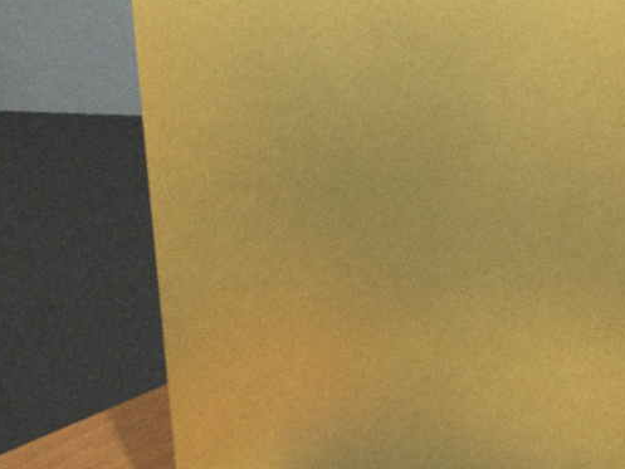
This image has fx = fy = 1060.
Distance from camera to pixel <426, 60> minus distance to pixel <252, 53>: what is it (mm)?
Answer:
approximately -59 mm
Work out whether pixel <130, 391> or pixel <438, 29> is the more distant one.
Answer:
pixel <130, 391>
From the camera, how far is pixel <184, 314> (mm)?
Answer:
approximately 518 mm
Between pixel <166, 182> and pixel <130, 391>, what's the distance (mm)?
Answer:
approximately 1606 mm
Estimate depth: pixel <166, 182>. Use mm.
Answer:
approximately 497 mm
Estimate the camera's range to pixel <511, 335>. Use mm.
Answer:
approximately 385 mm
